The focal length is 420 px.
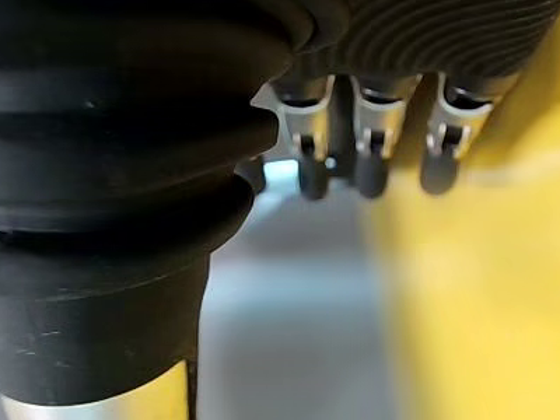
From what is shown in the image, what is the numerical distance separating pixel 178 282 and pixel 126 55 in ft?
0.122

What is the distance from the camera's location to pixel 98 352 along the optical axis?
0.069 meters

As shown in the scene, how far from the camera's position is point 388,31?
3.50 inches

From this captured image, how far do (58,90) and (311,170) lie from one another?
129mm

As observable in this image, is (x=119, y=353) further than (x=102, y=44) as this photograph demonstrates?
Yes

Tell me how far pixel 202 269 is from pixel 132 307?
14 mm

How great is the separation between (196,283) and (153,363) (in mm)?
16

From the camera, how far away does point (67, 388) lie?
7.2 centimetres

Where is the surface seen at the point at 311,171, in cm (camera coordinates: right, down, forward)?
(1.3, -1.5, 16.8)

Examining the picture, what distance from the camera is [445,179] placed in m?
0.157

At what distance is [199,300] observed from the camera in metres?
0.081

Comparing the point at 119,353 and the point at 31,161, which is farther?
the point at 119,353

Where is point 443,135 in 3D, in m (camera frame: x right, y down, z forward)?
(0.056, -0.026, 0.143)

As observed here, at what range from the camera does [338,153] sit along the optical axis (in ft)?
0.588

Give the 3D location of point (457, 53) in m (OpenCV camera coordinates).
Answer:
(0.042, -0.037, 0.099)

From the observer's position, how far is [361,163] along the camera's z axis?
0.174 m

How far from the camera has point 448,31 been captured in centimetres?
9.0

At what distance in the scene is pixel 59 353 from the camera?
0.223 ft
